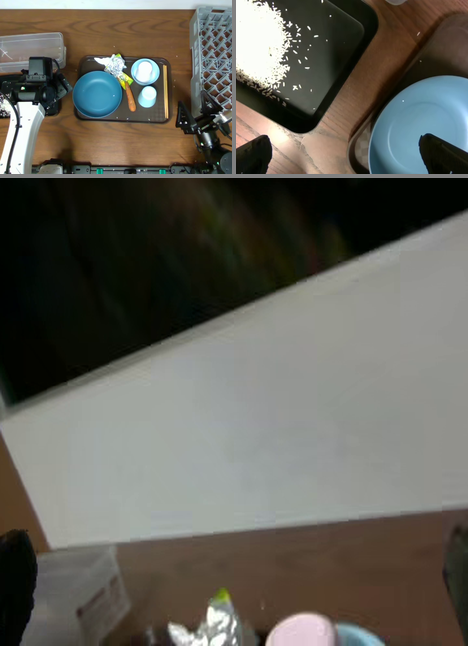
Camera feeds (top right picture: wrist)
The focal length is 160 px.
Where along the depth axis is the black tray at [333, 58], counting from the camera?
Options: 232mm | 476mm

232mm

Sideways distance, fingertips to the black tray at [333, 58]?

16mm to the left

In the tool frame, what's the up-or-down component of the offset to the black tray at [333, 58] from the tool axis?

9mm up

